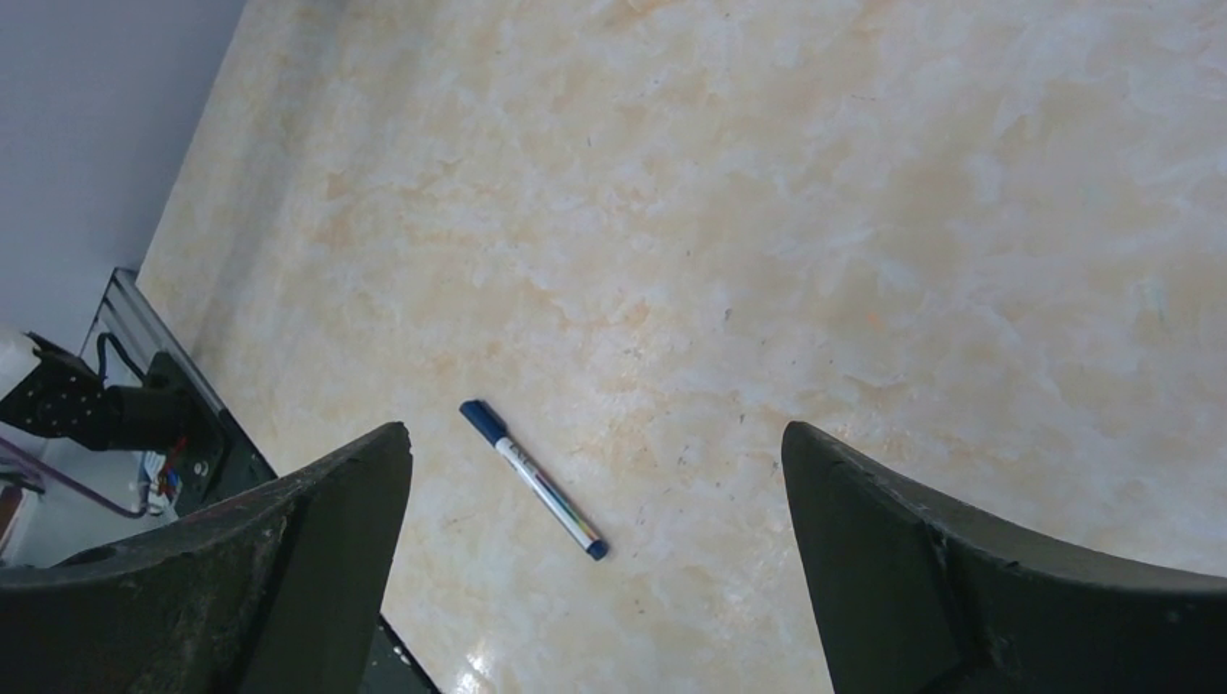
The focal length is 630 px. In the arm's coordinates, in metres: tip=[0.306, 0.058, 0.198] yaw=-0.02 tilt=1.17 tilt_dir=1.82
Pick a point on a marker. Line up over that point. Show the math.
Marker: at (475, 411)
Going straight down, the gripper lands at: (801, 467)
Gap right in the image ≈ -0.211 m
Gap up in the image ≈ 0.040 m
Image right, in the arm's axes = (cos(yaw), sin(yaw)) = (cos(-0.02), sin(-0.02)) = (1.000, -0.020)
Image up, in the arm's axes = (-sin(yaw), cos(yaw)) = (0.020, 1.000)
Move = gap right · image right + gap up · image up = -0.211 · (1.000, -0.020) + 0.040 · (0.020, 1.000) = (-0.210, 0.044) m
Target = tip + move = (0.306, 0.058) + (-0.210, 0.044) = (0.096, 0.102) m
Length of the move = √((-0.210)² + 0.044²) = 0.215 m
Lined up to begin with (within 0.02 m)? 0.215 ≥ 0.02, so no
